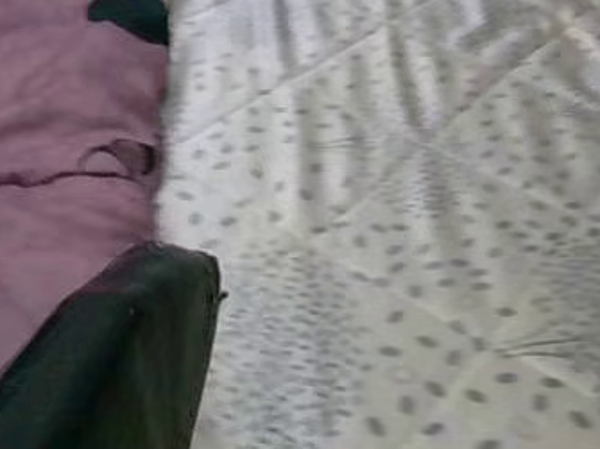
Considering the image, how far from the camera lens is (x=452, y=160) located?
1.227ft

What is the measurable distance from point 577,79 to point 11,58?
1.042ft

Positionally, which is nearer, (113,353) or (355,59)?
(113,353)

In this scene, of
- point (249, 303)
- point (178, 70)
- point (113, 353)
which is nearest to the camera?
point (113, 353)

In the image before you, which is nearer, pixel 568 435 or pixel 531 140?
pixel 568 435

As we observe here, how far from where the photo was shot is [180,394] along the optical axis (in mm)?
91

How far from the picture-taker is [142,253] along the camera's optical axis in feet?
0.30

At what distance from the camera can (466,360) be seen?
0.925 feet

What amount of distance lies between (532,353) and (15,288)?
0.636ft

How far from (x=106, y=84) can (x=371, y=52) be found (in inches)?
6.50

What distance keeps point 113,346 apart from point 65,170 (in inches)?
10.42

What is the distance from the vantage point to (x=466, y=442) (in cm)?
25.7

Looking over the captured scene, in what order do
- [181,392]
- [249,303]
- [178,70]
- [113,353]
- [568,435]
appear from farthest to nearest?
[178,70] → [249,303] → [568,435] → [181,392] → [113,353]

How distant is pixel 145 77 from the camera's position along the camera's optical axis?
0.38 meters

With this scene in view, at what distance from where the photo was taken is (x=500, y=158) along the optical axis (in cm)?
37.6

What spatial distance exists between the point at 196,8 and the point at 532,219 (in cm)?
26.4

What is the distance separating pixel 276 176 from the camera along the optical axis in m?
0.36

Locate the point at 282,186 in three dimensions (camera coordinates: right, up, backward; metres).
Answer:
(-0.008, 0.018, -0.355)

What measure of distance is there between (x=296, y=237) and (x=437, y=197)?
0.07m

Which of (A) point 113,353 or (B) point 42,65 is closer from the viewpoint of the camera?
(A) point 113,353

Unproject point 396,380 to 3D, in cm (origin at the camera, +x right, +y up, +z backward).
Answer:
(3.7, -6.0, -27.6)

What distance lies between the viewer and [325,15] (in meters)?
0.48

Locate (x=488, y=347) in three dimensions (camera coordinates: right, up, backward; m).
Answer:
(0.076, -0.050, -0.286)
